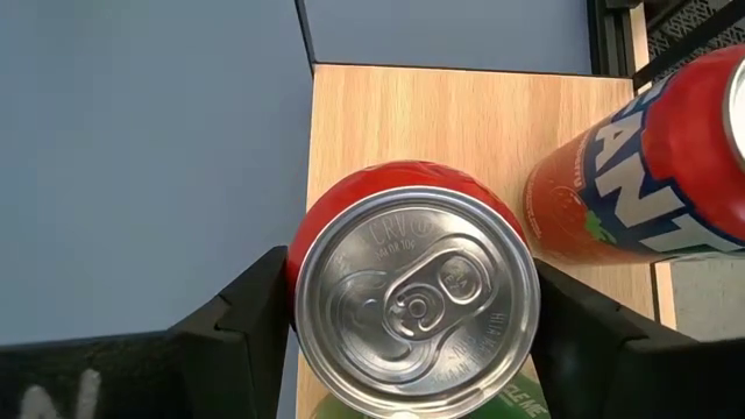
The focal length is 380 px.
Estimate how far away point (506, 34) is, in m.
0.29
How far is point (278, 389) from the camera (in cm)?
7.8
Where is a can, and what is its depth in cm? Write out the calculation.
Pixel: (412, 274)
Opposite edges: (293, 289), (538, 289)
Apparent span = 538 - 293 = 245 px
Physical span ~ 5.4 cm
Distance = focal length * physical span / apparent span = 380 * 5.4 / 245 = 8.4 cm
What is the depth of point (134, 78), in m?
0.27
